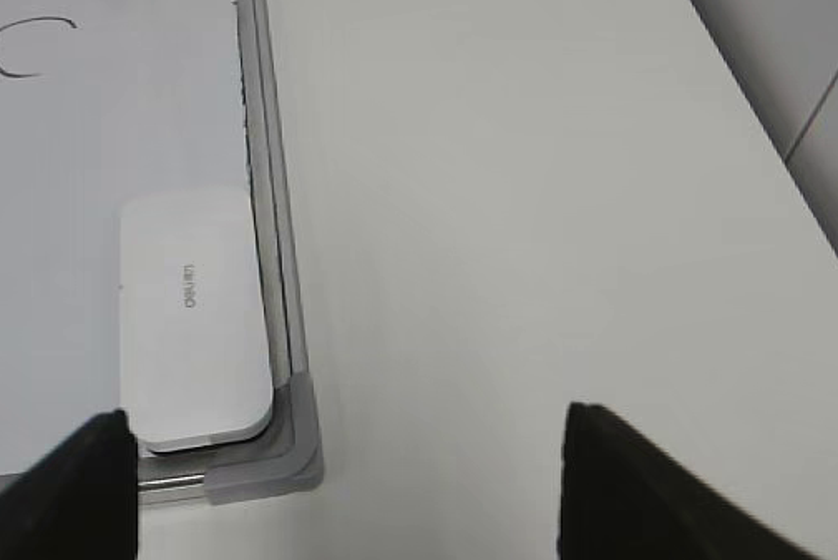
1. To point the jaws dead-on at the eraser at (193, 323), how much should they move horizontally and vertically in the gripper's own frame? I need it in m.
0.064 m left / 0.088 m down
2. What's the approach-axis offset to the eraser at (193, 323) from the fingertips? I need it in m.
0.226 m
